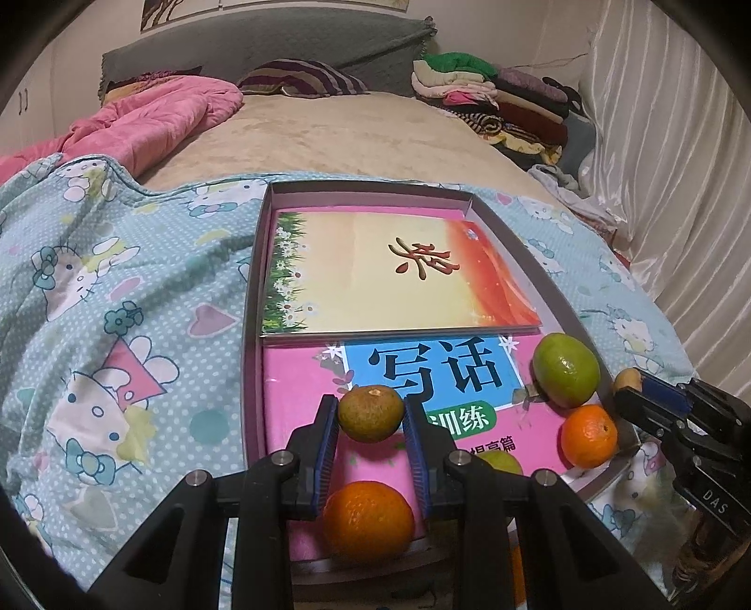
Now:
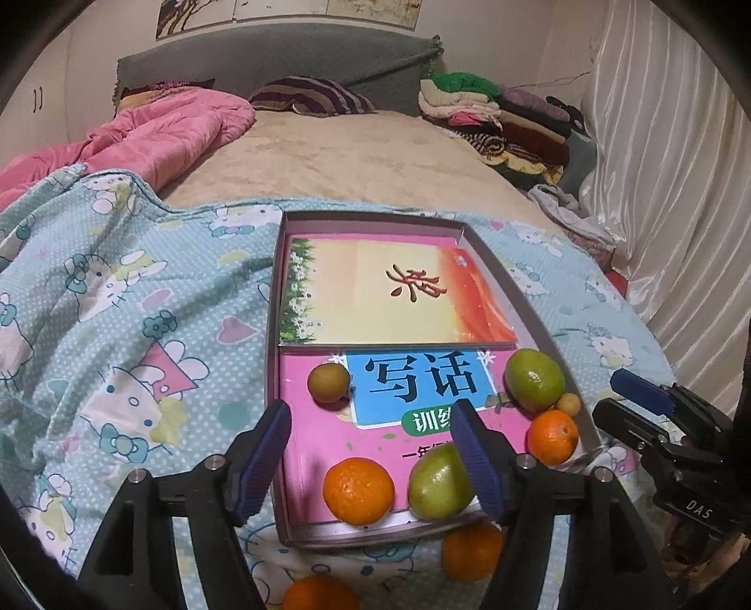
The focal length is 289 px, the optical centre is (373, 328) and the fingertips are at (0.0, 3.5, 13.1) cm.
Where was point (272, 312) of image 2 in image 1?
[253, 296]
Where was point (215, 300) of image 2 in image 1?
[187, 285]
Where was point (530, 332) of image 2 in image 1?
[554, 314]
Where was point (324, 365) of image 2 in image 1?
[318, 359]
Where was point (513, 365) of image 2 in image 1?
[543, 352]
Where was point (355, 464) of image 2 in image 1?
[362, 491]
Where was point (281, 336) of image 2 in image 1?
[264, 325]
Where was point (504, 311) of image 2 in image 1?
[524, 290]
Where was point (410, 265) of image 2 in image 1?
[416, 238]
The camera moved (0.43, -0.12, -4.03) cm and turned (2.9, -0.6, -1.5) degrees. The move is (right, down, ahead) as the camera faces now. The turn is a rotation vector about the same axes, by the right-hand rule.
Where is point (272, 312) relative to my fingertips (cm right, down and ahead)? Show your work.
Match in image 1: (253, 296)
Lens distortion: too large to triangulate
Depth ≈ 19.9 cm
Right of the camera ≈ -7.3 cm
Down from the camera ≈ -1.1 cm
From the fingertips = (right, down, depth) - fingertips = (-7.3, -1.1, 19.9) - (0.0, 3.5, 13.1) = (-7.3, -4.6, 6.8) cm
Would closing now pinch that exact spot? no
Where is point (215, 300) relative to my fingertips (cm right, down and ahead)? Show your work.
Match in image 1: (187, 285)
Lens distortion: too large to triangulate
Depth ≈ 21.3 cm
Right of the camera ≈ -13.1 cm
Down from the camera ≈ -2.3 cm
From the fingertips = (right, down, depth) - fingertips = (-13.1, -2.3, 21.3) - (0.0, 3.5, 13.1) = (-13.1, -5.8, 8.2) cm
Would closing now pinch that exact spot? no
